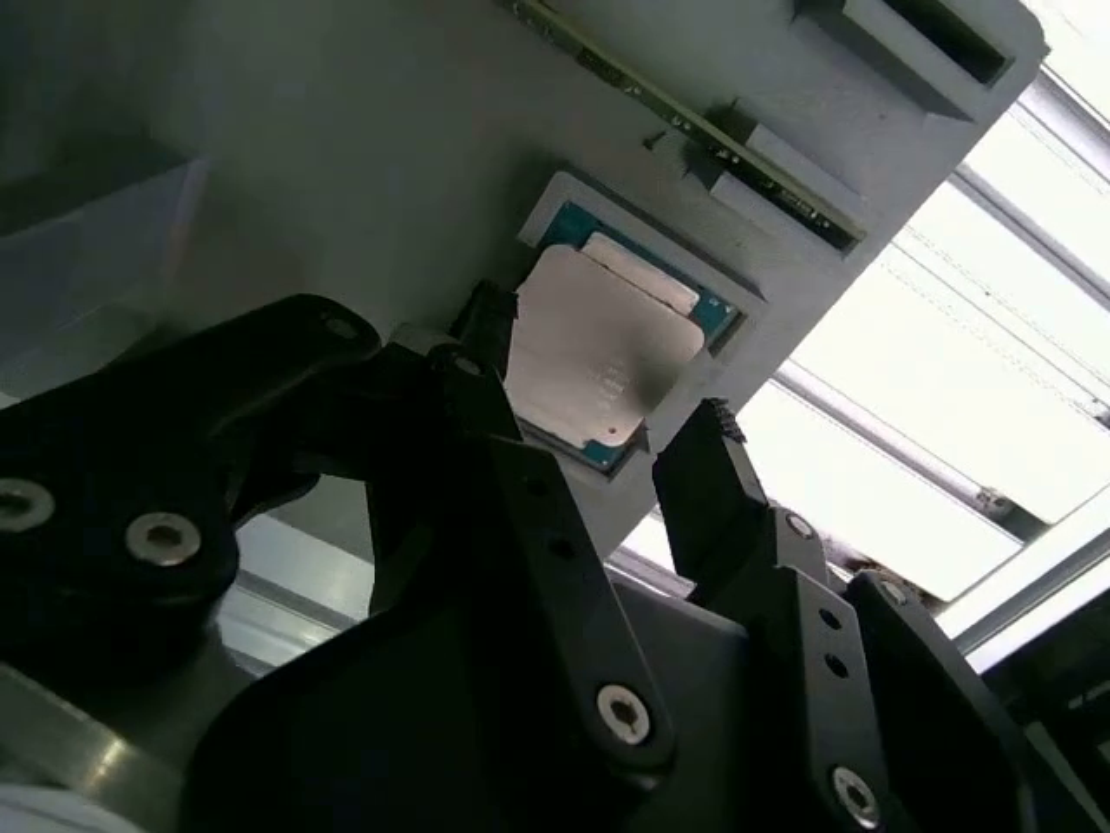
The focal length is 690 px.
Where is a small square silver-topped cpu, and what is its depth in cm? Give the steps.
Position in the image: (599, 354)
Edge pixels: (543, 429), (642, 267)
Span in pixels = √((642 - 543)² + (429 - 267)²) = 190 px
True span ≈ 4.6 cm
Distance from the camera = focal length · true span / span in pixels = 690 · 4.6 / 190 = 16.7 cm
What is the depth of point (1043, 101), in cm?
14.7
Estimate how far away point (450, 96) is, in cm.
14.4
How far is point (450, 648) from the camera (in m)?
0.07
